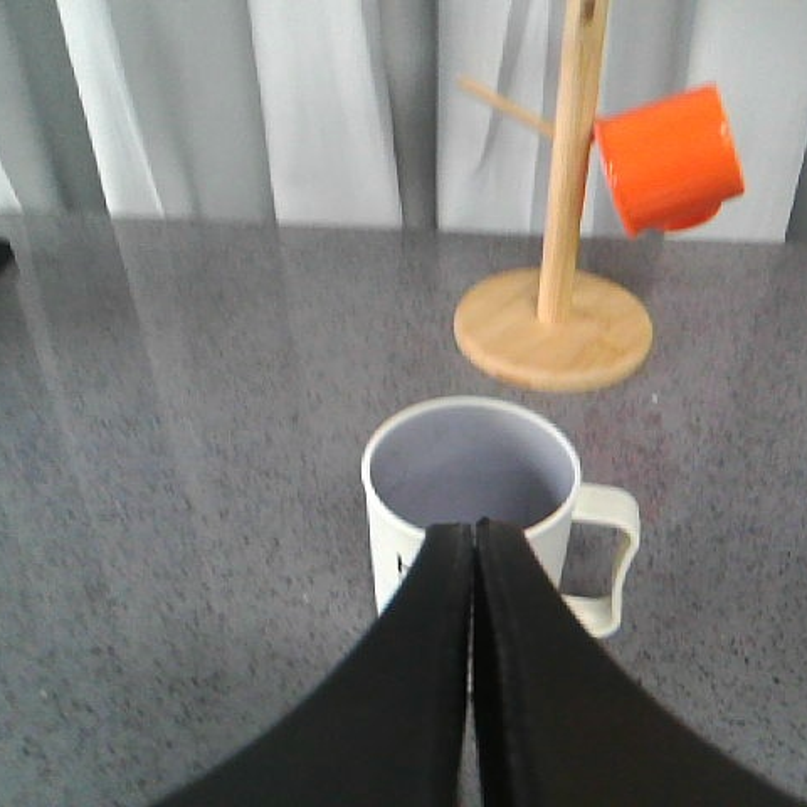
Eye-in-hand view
Looking at the cup at x=671, y=167, how wide is it in cm? Number only. Answer: 6.9
Report the depth value at the cup at x=671, y=167. [cm] Number only. Answer: 45.3
